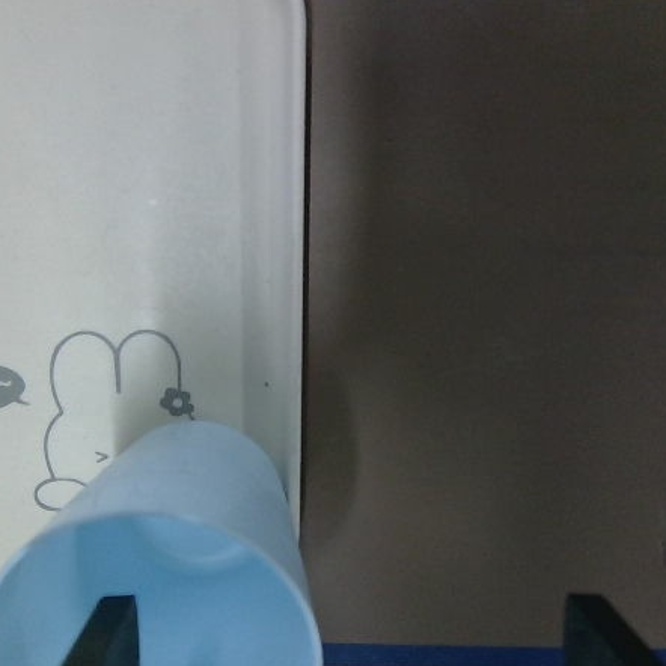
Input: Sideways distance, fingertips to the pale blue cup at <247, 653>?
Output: 2.8 cm left or so.
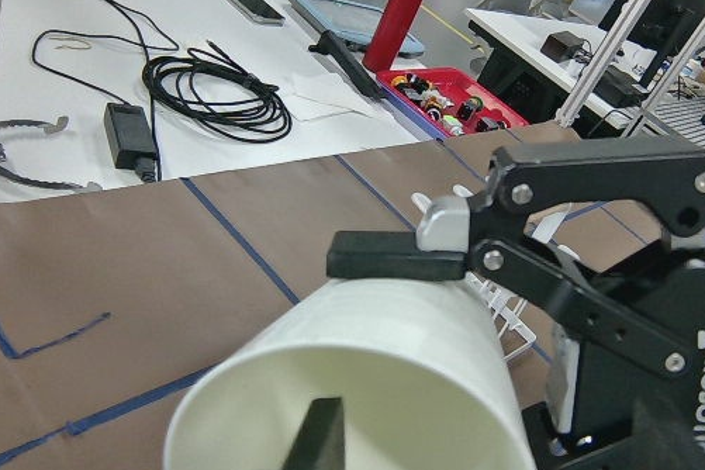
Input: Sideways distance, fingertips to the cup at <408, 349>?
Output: 2.0 cm left or so.
